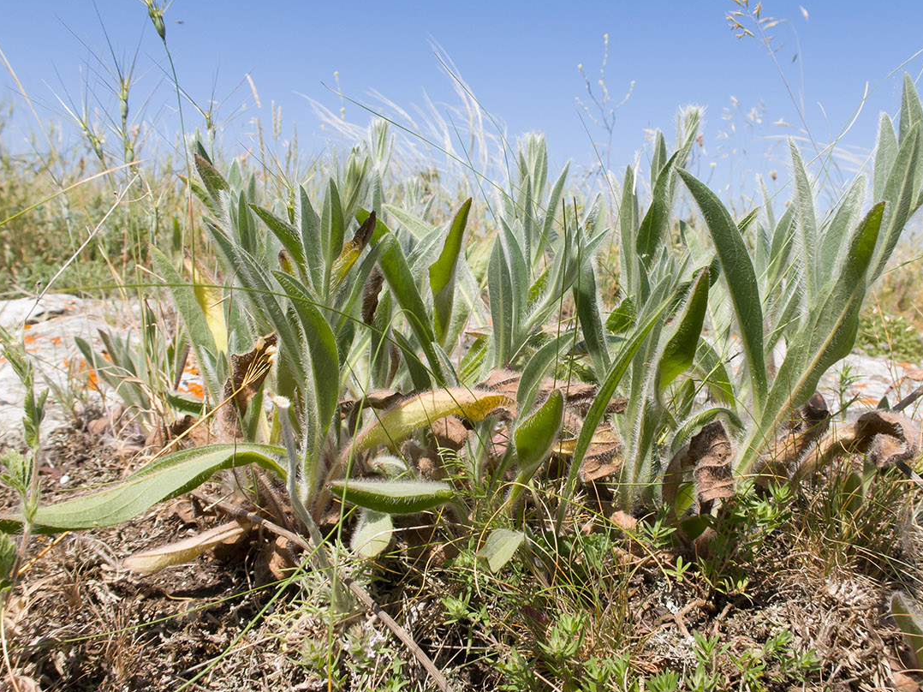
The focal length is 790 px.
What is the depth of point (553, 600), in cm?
38.6
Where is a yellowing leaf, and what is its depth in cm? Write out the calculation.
Location: (428, 414)
Edges: (350, 444), (508, 396)
Span in the image = sqrt((508 - 350)^2 + (444 - 396)^2) = 165 px
Actual span ≈ 8.3 cm
Distance from the camera = focal length * actual span / span in the image = 790 * 8.3 / 165 = 39.7 cm
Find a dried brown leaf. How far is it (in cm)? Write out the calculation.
Location: (867, 442)
Edges: (794, 469), (920, 430)
Span in the image = sqrt((920 - 794)^2 + (469 - 430)^2) = 132 px
Actual span ≈ 6.4 cm
Distance from the camera = focal length * actual span / span in the image = 790 * 6.4 / 132 = 38.3 cm
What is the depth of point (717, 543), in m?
0.403
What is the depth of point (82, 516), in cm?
33.5
